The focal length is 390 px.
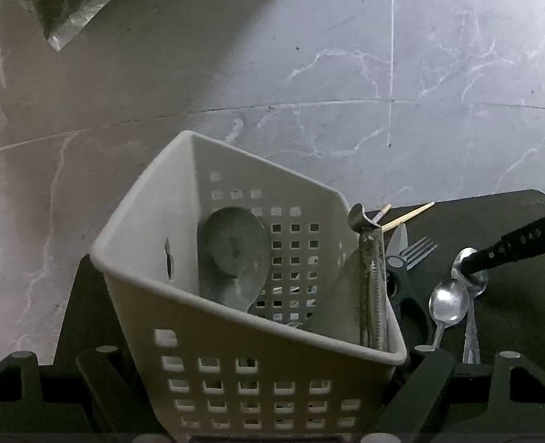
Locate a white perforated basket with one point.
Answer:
[179, 316]

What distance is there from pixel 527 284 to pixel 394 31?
12.25 inches

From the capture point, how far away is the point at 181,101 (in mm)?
371

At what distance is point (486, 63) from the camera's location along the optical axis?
17.10 inches

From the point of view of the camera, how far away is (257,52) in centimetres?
36.7

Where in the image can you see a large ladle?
(234,256)

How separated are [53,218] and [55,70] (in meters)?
0.163

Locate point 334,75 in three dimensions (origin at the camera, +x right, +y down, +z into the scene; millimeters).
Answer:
(68, -159, 399)

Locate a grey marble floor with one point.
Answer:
[419,34]

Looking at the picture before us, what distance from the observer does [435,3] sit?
38.3 cm

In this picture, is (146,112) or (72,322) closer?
(72,322)

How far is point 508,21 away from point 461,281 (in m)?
0.371

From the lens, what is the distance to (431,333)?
288 mm

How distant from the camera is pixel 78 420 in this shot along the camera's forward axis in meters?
0.061

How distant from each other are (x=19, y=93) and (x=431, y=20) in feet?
1.523

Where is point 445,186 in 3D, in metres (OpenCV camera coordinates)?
(0.241, -0.050, 0.503)

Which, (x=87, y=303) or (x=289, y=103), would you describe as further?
(x=289, y=103)

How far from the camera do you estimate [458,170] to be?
49.8 cm

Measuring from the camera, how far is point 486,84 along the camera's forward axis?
0.448 metres

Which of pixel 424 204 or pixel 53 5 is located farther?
pixel 424 204
